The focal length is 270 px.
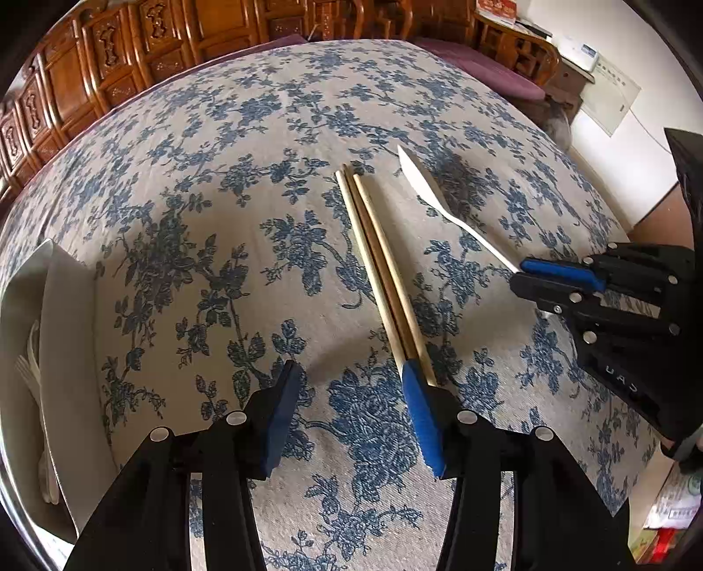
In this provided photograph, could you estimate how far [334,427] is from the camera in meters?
0.12

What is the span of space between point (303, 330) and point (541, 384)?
0.485ft

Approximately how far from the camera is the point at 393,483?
111mm

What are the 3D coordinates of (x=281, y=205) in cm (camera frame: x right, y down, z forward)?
(-4.7, -6.3, 17.1)

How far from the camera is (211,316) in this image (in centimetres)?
14.0

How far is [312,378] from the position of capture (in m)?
0.13

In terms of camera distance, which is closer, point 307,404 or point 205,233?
point 307,404

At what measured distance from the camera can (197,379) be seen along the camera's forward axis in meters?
0.13

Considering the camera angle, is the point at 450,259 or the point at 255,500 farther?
the point at 450,259

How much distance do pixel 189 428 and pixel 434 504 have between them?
13.6cm

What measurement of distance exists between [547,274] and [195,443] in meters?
0.20

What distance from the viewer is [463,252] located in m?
0.16

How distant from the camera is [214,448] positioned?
6.3cm

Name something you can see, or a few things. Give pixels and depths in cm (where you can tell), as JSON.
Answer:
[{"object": "chopsticks", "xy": [378, 262], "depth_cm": 15.4}, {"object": "white tray", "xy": [70, 333]}]

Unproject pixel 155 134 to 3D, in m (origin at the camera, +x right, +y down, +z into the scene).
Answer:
(-0.240, -0.202, 0.219)

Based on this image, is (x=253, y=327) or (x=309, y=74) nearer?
(x=253, y=327)

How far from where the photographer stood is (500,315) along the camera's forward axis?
0.15 m

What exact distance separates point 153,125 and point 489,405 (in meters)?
0.46
